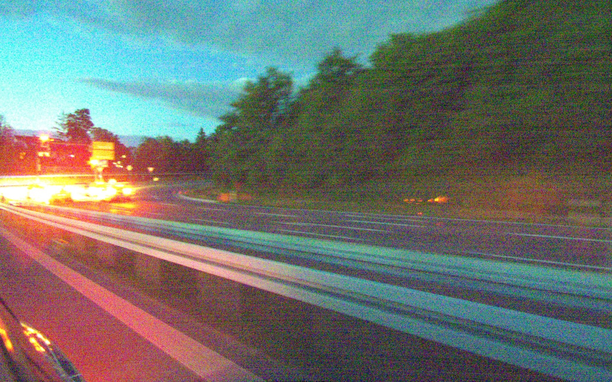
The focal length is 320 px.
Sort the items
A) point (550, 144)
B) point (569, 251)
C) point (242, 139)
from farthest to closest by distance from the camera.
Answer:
point (242, 139), point (550, 144), point (569, 251)

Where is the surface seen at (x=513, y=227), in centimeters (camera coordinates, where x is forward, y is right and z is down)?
(1078, 717, 122)

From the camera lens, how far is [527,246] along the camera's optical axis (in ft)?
23.4

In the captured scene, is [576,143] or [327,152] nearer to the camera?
[576,143]

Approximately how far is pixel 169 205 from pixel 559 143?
80.8 ft

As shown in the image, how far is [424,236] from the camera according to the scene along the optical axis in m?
8.77

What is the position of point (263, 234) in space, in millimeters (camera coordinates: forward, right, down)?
(9602, -1147, 1310)

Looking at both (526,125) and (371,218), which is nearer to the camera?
(371,218)

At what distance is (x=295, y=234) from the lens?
31.2 feet

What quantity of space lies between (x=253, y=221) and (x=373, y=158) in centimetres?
1280

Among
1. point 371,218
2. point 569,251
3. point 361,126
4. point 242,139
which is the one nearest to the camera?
point 569,251

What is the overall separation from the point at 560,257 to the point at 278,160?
22892mm

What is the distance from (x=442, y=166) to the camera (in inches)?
788

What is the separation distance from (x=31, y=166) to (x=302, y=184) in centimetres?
6410

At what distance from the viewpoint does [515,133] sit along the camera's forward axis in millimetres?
17393

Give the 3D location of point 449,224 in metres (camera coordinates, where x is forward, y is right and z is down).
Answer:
(11.45, 5.34, 1.22)

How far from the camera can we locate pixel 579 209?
13904 millimetres

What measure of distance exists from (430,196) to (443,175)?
2364 millimetres

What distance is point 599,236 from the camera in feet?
28.1

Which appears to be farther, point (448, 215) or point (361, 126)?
point (361, 126)

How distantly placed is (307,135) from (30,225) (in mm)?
18858

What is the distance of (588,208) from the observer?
1382cm

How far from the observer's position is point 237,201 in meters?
27.6
